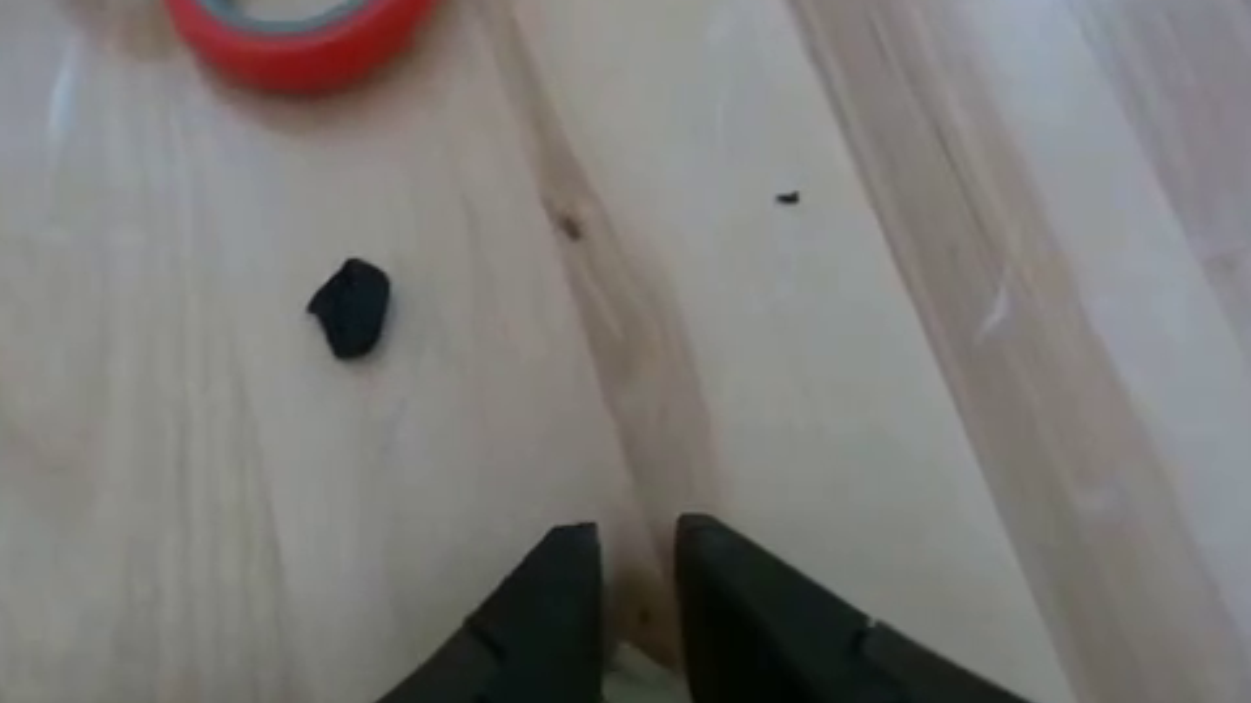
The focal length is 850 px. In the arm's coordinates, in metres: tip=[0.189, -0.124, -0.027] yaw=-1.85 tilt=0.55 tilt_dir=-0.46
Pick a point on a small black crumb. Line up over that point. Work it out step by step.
Small black crumb: at (351, 309)
Where the gripper would land: (631, 544)
Error right in the picture ~ -0.035 m
Error up in the picture ~ 0.028 m
Picture right, in the arm's axes = (cos(yaw), sin(yaw)) = (cos(-1.85), sin(-1.85)) = (-0.276, -0.961)
Picture up, in the arm's axes = (-sin(yaw), cos(yaw)) = (0.961, -0.276)
Move = error right * picture right + error up * picture up = -0.035 * (-0.276, -0.961) + 0.028 * (0.961, -0.276) = (0.037, 0.026) m
Goal = tip + move = (0.189, -0.124) + (0.037, 0.026) = (0.226, -0.098) m
Length of the move = sqrt(0.037**2 + 0.026**2) = 0.045 m
Lined up before moving (within 0.02 m)? 0.045 >= 0.02, so no
